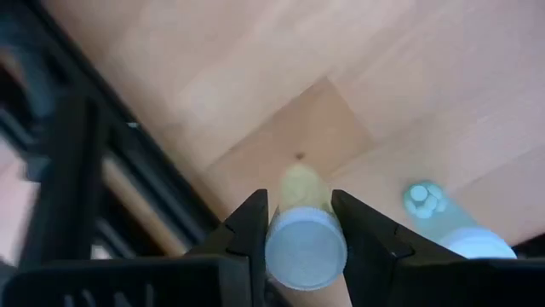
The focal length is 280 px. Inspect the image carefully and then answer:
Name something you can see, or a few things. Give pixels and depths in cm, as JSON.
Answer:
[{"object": "small yellowish bottle", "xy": [303, 229], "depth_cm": 8.2}]

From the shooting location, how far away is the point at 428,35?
135mm

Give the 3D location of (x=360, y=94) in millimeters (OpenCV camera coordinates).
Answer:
(46, -33, 149)

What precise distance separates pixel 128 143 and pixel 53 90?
0.04m

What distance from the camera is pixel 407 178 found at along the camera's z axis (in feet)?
0.51

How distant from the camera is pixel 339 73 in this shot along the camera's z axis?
5.83 inches

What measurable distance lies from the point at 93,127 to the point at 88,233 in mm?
62

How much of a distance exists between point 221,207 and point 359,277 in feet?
0.41

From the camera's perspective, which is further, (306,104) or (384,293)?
(306,104)

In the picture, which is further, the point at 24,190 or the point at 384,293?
the point at 24,190

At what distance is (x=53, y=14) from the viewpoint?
17.0 centimetres

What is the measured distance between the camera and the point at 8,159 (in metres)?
0.21

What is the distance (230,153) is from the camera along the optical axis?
17.3 centimetres

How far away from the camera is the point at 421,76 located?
0.462 ft

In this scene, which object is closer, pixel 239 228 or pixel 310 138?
pixel 239 228

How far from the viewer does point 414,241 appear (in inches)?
2.56

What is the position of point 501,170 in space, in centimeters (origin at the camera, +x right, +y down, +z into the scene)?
(12.1, 0.8, 14.5)

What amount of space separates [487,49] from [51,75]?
22.3 cm
